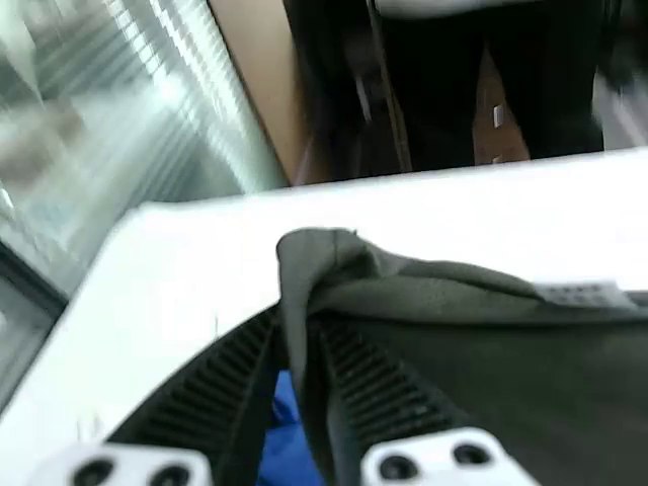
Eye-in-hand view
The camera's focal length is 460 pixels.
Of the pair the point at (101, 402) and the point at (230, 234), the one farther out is the point at (230, 234).
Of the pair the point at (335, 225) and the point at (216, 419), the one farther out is the point at (335, 225).
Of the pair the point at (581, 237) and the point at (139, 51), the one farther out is the point at (139, 51).
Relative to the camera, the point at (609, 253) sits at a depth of 0.447 m.
